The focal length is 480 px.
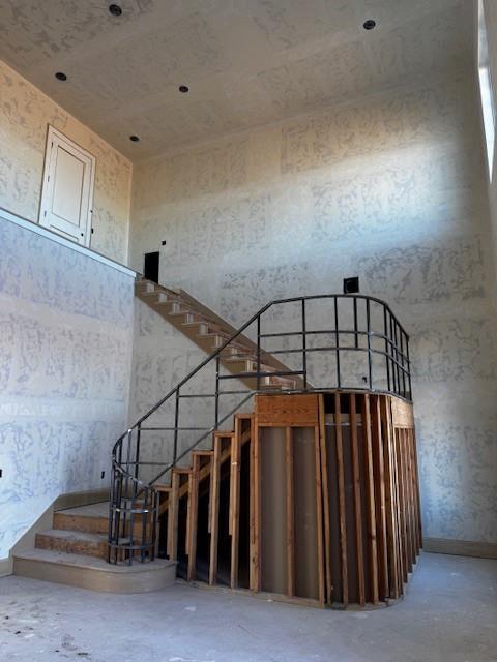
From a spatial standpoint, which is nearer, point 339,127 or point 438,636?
point 438,636

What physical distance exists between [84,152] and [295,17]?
4.86 meters

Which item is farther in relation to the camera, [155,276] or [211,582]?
[155,276]

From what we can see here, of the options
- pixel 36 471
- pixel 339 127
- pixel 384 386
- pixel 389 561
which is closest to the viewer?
pixel 389 561

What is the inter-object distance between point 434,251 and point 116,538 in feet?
19.9

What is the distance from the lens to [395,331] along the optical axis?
21.2 feet

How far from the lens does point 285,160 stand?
916 cm

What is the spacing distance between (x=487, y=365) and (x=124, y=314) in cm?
568

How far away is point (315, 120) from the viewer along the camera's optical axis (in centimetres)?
904

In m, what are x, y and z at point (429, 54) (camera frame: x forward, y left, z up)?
(7.76, -2.94, 4.50)

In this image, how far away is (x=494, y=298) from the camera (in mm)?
6953

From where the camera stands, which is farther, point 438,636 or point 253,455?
point 253,455

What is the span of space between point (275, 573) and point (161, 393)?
372 centimetres

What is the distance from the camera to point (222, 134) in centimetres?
987

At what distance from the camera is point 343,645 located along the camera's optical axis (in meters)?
3.59

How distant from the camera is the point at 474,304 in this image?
712 cm

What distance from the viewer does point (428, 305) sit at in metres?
7.40

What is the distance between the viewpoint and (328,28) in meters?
7.38

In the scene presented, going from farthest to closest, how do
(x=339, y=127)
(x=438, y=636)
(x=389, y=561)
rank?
(x=339, y=127)
(x=389, y=561)
(x=438, y=636)

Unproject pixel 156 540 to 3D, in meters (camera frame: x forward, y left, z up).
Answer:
(5.32, 1.02, -2.34)

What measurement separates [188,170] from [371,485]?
7825mm

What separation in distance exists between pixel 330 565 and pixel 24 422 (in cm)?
406

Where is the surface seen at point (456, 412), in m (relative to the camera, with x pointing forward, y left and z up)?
(6.99, -3.04, -1.19)
